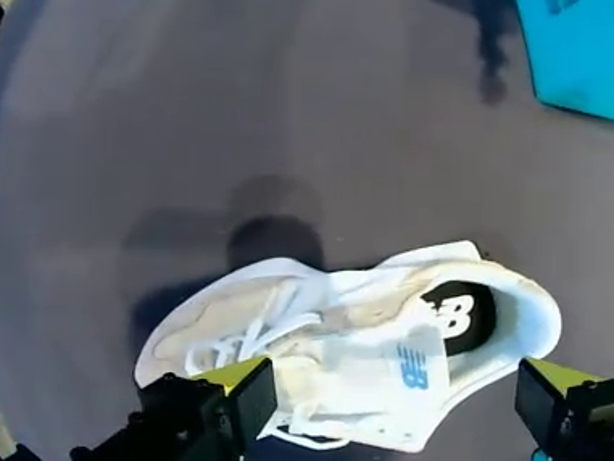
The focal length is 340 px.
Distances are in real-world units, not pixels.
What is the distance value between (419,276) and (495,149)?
17.1 centimetres

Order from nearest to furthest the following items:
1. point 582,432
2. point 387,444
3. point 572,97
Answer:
point 582,432, point 387,444, point 572,97

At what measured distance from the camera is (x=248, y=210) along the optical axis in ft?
0.83

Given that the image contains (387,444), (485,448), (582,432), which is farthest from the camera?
(485,448)

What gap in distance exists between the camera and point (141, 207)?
0.25 meters

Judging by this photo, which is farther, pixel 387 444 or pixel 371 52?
pixel 371 52

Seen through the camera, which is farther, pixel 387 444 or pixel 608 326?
pixel 608 326

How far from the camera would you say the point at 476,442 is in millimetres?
267

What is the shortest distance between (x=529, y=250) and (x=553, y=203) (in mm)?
58

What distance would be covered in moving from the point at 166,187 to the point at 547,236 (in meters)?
0.34

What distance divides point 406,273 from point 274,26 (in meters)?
0.23

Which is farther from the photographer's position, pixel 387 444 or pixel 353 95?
pixel 353 95

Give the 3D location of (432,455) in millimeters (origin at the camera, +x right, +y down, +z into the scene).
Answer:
(109, 223, 263)

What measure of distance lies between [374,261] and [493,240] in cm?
11.1

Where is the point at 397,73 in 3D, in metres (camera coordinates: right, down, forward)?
(0.070, -0.134, 0.258)

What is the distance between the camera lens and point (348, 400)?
0.510ft

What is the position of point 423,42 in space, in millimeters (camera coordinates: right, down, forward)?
(94, -171, 260)

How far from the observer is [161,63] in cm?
24.7

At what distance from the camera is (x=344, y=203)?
0.842 feet

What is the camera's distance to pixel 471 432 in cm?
26.6

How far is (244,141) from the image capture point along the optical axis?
25.2 cm

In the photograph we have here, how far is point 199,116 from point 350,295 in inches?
7.15

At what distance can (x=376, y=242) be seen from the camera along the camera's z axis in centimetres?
25.8
